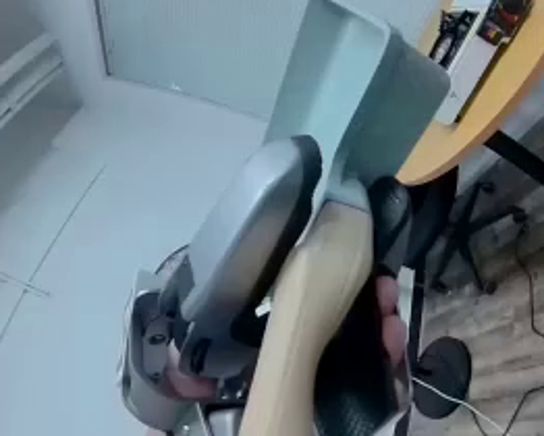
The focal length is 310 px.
Prompt: quick check: the point at (175,71) or the point at (121,254) closer to cam?
(1) the point at (121,254) (2) the point at (175,71)
Response: 1

Prompt: Tell me how far into the scene the point at (212,150) sits, measured from the camera.
(1) 1.8 m (2) 3.0 m
Response: 1

Prompt: Looking at this photo, is the point at (424,391) or the point at (3,194) farther from where the picture was taken?
(1) the point at (424,391) (2) the point at (3,194)
Response: 2

Prompt: the point at (418,414) or the point at (3,179) nearer to camera
(1) the point at (418,414) (2) the point at (3,179)
Response: 1

Prompt: Compute the norm of the vector from the point at (424,391) to the point at (3,179).
(1) 1.3 m (2) 2.6 m
Response: 2

Prompt: What distance is there between the point at (212,150) and the point at (418,414)?
(1) 1.8 m (2) 1.2 m
Response: 1

Prompt: Q: distance between the point at (121,254) and the point at (3,194)?
(1) 0.9 m (2) 0.6 m
Response: 1

